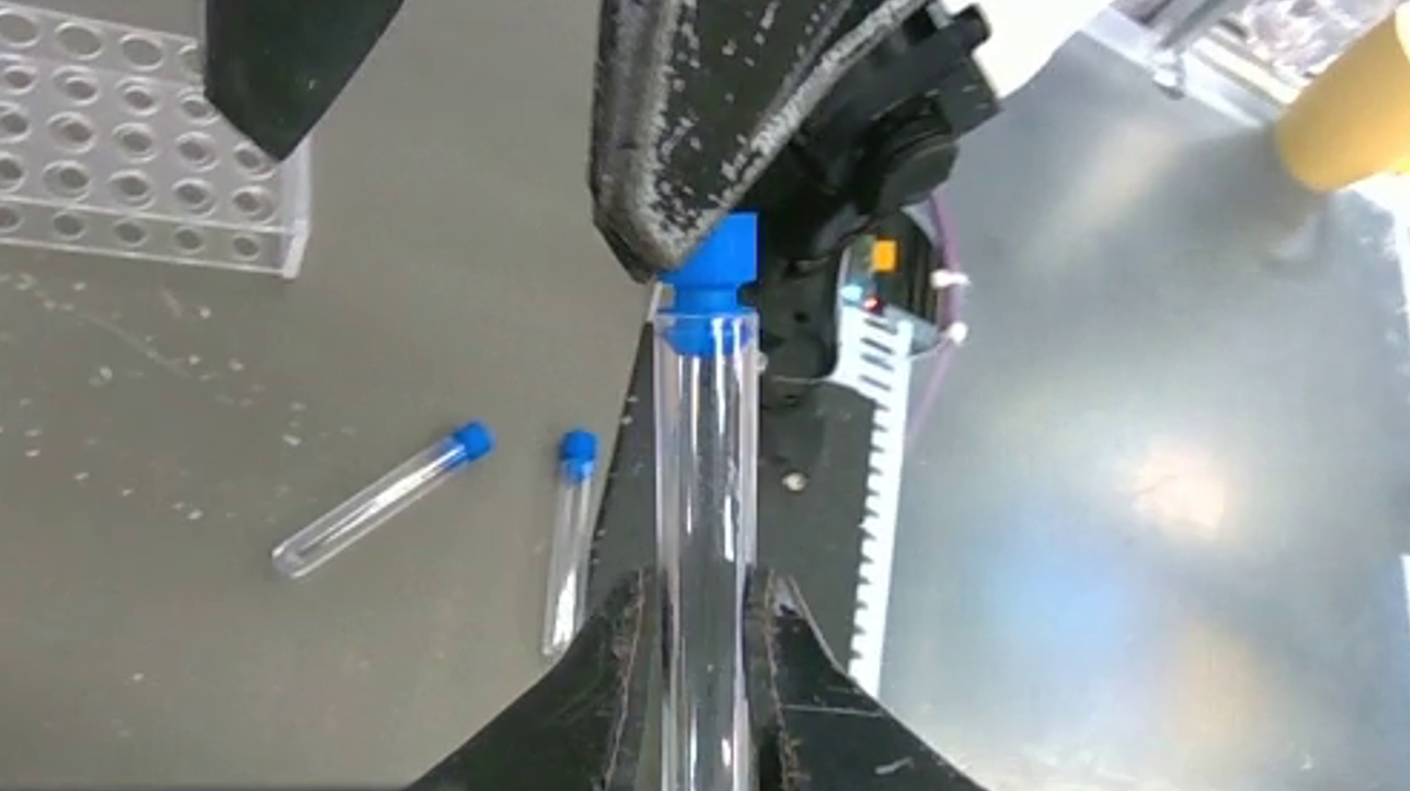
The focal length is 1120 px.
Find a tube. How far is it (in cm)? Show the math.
Pixel: (402, 485)
Edge pixels: (277, 569), (487, 430)
Size in pixels = √((487 − 277)² + (569 − 430)²) = 252 px
True size ≈ 8.8 cm
Depth = focal length × true size / size in pixels = 1120 × 8.8 / 252 = 39.1 cm
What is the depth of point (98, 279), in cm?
38.2
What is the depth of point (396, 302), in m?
0.429
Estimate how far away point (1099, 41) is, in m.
0.713
